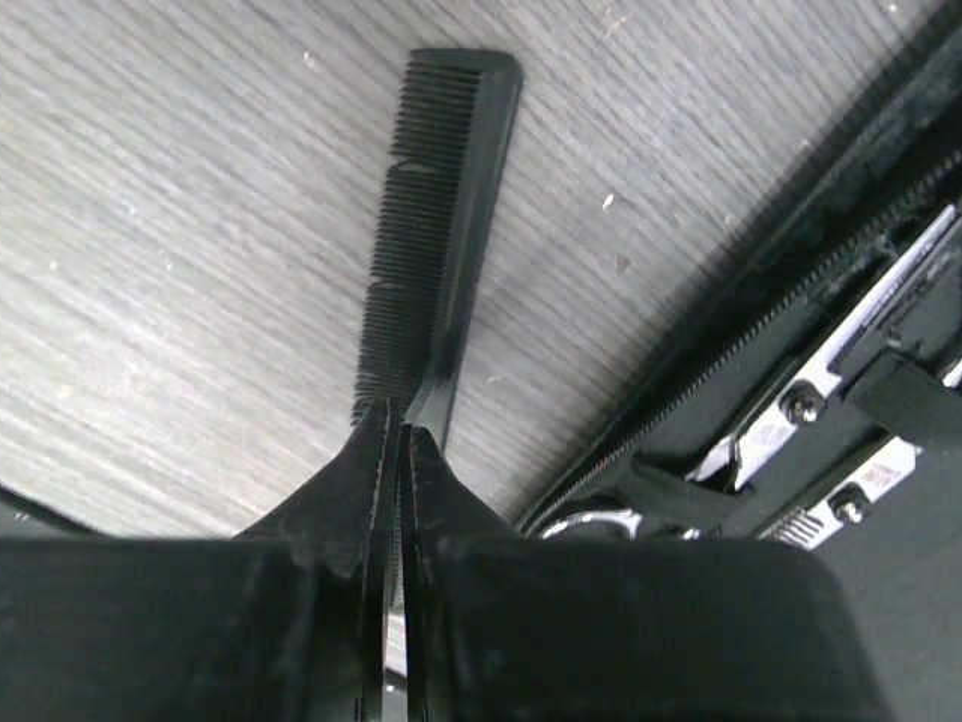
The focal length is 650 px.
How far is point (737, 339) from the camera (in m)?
0.132
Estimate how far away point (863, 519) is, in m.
0.170
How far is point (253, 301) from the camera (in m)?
0.149
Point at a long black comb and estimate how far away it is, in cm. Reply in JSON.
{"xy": [460, 83], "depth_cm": 11.7}
